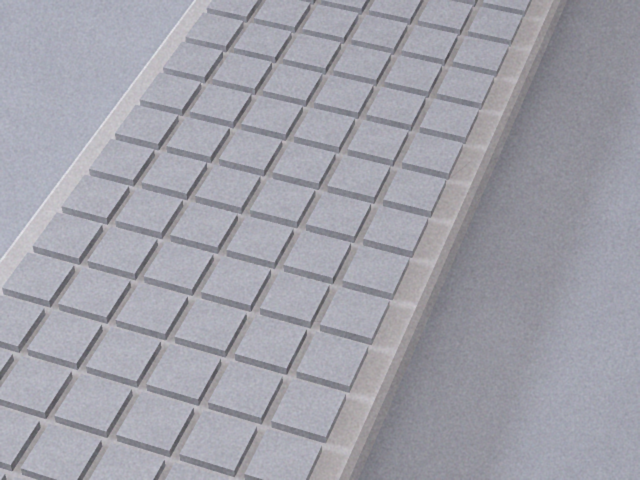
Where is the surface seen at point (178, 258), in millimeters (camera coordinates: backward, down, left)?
(-444, 6, 43)

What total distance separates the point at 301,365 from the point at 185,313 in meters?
0.04

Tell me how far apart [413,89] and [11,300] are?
0.16 meters

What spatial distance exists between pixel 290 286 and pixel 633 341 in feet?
0.35

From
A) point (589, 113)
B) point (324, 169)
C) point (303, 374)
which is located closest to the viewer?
point (303, 374)

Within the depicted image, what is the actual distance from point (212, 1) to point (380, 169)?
4.39 inches

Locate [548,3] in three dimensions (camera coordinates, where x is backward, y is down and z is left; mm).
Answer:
(-542, -88, -85)

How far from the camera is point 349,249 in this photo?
0.45 m

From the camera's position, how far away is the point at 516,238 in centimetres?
47.7

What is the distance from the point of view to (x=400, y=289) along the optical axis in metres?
0.44

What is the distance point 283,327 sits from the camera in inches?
16.67

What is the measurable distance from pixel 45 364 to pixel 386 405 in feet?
0.32

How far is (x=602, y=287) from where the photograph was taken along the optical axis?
1.510ft

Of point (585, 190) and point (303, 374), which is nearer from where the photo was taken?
point (303, 374)

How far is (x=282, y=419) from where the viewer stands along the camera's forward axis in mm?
399

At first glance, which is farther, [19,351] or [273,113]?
[273,113]

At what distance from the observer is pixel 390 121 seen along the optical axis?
490mm

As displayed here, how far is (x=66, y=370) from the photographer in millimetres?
413

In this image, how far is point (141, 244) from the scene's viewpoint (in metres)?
0.45

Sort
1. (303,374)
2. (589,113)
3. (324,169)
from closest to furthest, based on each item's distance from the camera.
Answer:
(303,374) → (324,169) → (589,113)

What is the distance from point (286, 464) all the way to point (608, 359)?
0.11 metres

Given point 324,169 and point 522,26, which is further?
point 522,26

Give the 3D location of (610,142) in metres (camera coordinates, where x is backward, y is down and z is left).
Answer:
(-0.510, -0.034, -0.102)
